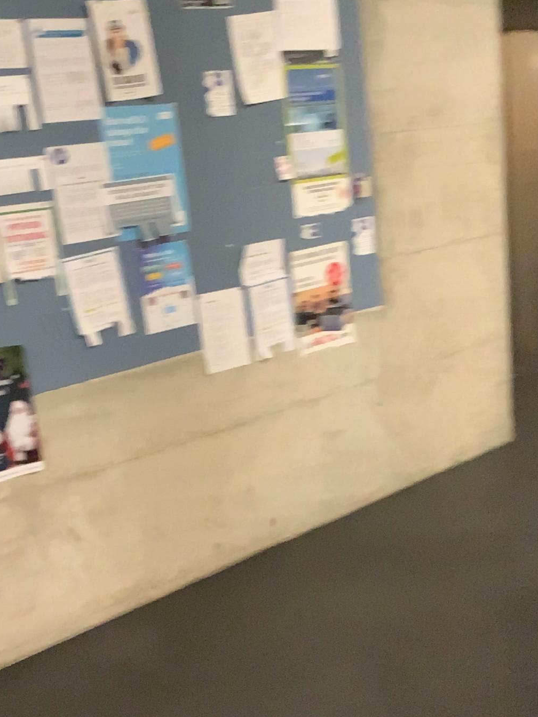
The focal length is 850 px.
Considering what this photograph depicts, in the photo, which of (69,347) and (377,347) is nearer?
(69,347)

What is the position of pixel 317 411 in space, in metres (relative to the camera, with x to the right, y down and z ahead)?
(0.20, 0.22, 3.45)

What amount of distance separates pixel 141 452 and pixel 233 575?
2.03 feet

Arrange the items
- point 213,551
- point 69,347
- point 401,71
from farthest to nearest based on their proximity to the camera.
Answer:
1. point 401,71
2. point 213,551
3. point 69,347

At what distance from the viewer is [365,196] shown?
11.4 feet

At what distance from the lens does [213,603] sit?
2.97 m

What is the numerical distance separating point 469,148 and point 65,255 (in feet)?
6.57

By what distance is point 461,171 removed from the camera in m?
3.83

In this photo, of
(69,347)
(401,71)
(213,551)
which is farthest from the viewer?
(401,71)

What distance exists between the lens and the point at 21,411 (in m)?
2.64

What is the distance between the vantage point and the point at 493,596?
2841mm

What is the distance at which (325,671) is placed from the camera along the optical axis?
2.50m

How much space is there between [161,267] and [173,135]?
1.45ft

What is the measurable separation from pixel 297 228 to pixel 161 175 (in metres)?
0.63

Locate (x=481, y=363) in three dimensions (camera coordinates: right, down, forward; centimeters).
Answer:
(100, 3, 408)

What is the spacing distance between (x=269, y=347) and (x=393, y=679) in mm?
1320

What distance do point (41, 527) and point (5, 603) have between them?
27cm

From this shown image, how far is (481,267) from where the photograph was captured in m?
4.01

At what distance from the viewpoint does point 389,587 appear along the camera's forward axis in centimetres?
297

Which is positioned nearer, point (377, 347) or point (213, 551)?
point (213, 551)

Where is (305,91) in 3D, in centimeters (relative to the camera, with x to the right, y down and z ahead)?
(13, -99, 324)

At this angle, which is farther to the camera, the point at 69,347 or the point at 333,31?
the point at 333,31

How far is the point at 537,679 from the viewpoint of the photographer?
2.36 m
